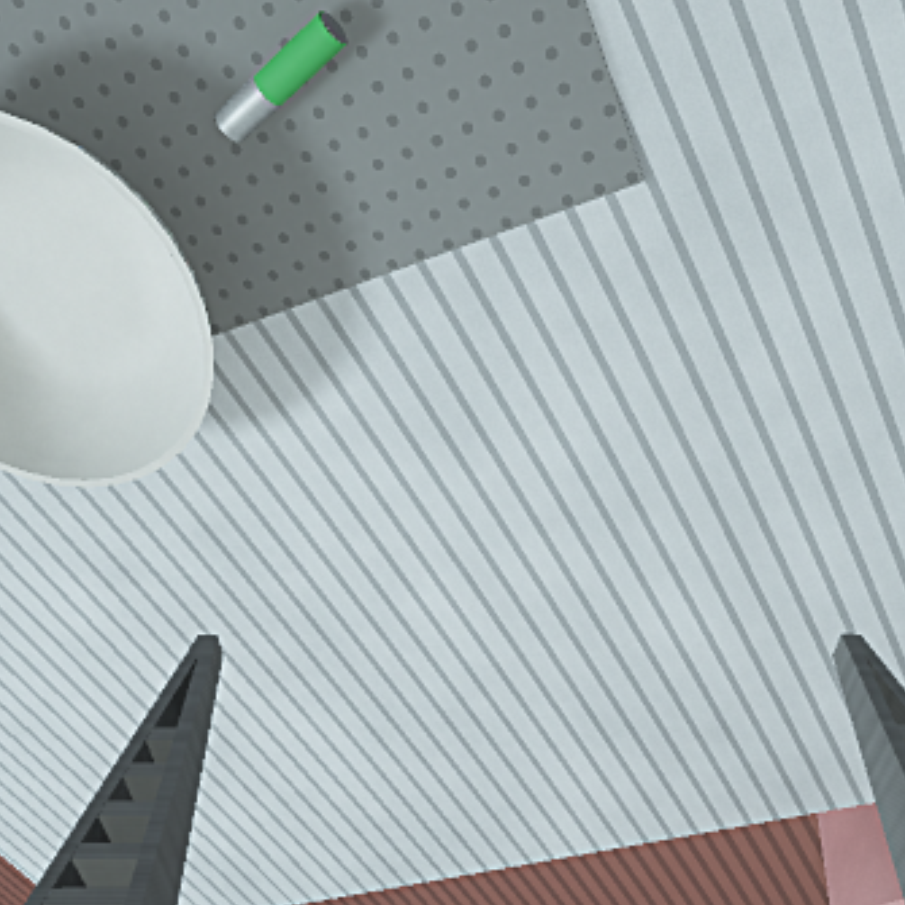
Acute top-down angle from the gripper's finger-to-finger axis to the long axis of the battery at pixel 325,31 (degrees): 40
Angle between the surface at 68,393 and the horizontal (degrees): 34
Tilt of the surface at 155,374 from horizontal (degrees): 35
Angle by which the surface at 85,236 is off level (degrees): 0
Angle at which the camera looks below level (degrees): 55
